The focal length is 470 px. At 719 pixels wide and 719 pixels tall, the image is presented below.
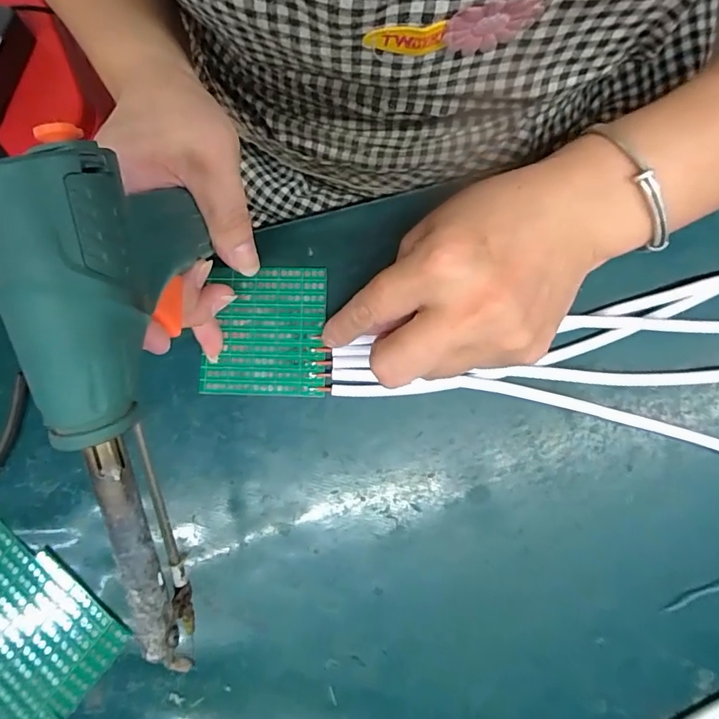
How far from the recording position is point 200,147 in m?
0.189

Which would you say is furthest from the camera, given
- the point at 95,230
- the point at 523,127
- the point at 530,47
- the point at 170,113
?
the point at 523,127

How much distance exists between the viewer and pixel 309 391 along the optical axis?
0.845 ft

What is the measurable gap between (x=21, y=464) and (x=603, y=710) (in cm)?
31.9

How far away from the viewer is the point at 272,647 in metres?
0.257

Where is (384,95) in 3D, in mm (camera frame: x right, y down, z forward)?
(14, -153, 258)

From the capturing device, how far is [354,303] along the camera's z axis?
0.222 m

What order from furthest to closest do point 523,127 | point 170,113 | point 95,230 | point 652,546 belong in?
point 523,127 > point 652,546 > point 170,113 > point 95,230

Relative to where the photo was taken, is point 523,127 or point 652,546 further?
point 523,127

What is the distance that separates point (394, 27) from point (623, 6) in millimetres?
98

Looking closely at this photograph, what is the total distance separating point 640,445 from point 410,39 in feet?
0.764

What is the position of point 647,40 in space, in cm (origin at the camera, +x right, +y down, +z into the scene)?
(14.0, -15.7, 22.8)

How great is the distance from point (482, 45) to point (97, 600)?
1.087 ft

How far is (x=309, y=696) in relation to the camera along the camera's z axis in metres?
0.258

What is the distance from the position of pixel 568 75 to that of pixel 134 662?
1.231 ft

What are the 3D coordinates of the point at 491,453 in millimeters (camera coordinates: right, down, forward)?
(68, 47, 267)

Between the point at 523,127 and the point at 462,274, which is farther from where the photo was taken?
the point at 523,127

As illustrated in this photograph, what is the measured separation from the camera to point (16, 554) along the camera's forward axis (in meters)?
0.246

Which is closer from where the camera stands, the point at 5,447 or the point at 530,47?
the point at 530,47

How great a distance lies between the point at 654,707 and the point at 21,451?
344 millimetres

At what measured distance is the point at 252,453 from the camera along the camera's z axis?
0.253 meters

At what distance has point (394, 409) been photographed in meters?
0.260

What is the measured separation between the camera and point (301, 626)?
25.9cm
